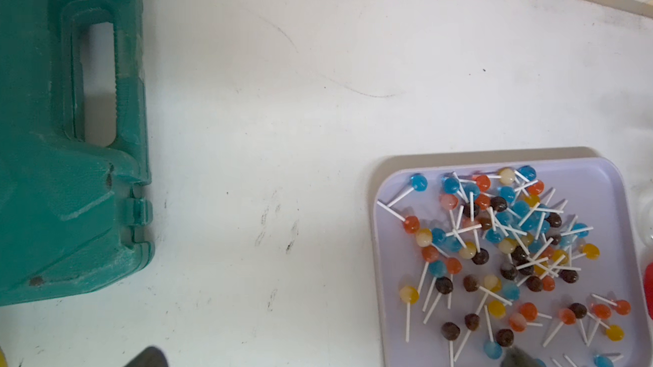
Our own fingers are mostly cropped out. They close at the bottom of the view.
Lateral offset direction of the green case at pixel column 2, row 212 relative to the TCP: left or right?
My answer: left.
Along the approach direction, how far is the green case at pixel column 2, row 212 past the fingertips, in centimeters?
About 8.5 centimetres.
